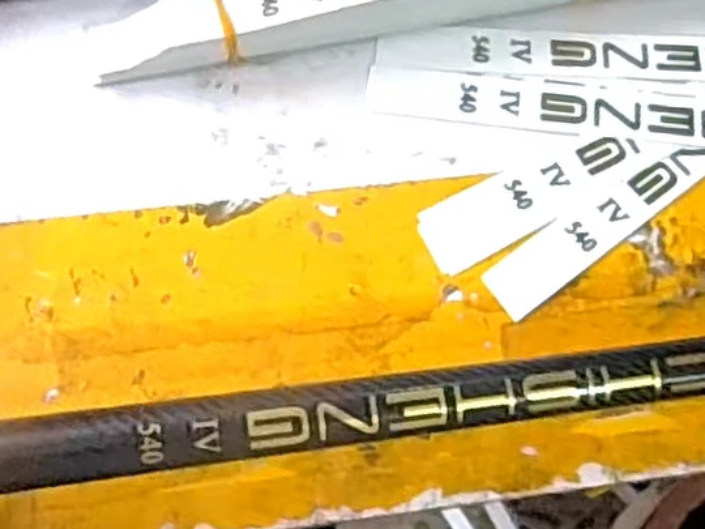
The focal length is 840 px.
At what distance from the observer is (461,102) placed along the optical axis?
312 mm

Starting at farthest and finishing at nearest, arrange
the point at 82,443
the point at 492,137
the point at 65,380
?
the point at 492,137, the point at 65,380, the point at 82,443

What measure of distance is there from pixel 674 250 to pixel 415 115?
10.4 centimetres

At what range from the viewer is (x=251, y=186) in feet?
0.986

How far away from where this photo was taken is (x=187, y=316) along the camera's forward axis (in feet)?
0.940

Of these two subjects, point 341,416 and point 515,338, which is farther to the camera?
point 515,338

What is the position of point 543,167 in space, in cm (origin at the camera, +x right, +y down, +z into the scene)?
(6.9, -3.5, 30.4)

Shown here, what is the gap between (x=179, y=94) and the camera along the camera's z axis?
31.0cm

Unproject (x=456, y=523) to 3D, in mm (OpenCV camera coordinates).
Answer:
(116, 288, 959)

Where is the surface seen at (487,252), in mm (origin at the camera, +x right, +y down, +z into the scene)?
(47, -4, 295)

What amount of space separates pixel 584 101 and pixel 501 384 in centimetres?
12.3

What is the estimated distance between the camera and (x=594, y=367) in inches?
9.87

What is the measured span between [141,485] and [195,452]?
0.041 m

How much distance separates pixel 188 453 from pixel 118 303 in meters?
0.071

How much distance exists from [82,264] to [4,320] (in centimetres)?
3.1

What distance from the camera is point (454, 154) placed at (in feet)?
1.004

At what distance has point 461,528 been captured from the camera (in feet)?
3.135

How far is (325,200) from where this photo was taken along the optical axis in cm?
30.0

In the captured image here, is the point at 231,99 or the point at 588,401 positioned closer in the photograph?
the point at 588,401

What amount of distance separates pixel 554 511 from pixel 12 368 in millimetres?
787

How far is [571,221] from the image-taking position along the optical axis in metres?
0.299

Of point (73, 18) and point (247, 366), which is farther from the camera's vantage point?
point (73, 18)

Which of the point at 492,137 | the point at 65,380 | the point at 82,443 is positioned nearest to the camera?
the point at 82,443
